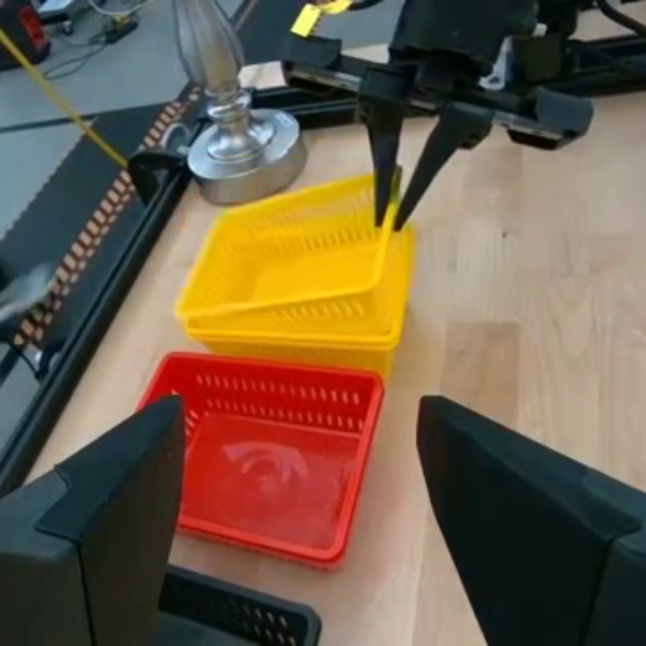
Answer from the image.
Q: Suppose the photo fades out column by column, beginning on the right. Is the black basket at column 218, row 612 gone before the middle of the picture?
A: No
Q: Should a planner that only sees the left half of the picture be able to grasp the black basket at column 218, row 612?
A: Yes
